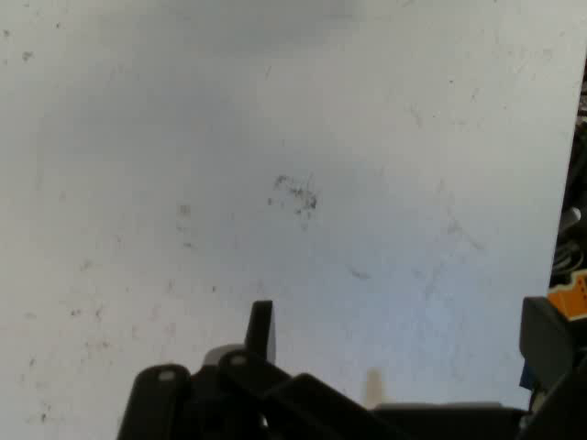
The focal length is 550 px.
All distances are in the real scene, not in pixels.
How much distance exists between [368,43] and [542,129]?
14.2 cm

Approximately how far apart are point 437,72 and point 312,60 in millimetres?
94

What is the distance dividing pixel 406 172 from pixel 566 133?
0.117 m

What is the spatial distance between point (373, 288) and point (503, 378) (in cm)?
9.8

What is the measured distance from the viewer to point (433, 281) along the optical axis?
37.3 centimetres

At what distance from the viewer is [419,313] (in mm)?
367

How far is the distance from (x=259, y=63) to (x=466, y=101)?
0.157 metres

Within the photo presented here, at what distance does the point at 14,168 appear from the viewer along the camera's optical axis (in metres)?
0.408

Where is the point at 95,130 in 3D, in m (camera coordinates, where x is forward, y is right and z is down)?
(0.414, -0.147, -0.066)

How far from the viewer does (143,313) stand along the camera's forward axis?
1.228ft

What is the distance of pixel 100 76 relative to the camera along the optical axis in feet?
1.398

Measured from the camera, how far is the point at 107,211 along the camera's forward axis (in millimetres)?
395

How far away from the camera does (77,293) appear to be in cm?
38.0

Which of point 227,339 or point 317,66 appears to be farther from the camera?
point 317,66

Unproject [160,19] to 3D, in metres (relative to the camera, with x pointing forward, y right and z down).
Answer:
(0.438, -0.105, -0.157)

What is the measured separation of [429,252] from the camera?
378 millimetres

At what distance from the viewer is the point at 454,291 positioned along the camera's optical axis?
1.216ft

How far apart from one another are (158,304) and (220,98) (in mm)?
159

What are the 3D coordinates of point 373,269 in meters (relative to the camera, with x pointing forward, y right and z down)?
(0.376, 0.054, 0.034)

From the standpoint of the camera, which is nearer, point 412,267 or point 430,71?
point 412,267

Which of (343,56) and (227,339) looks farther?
(343,56)
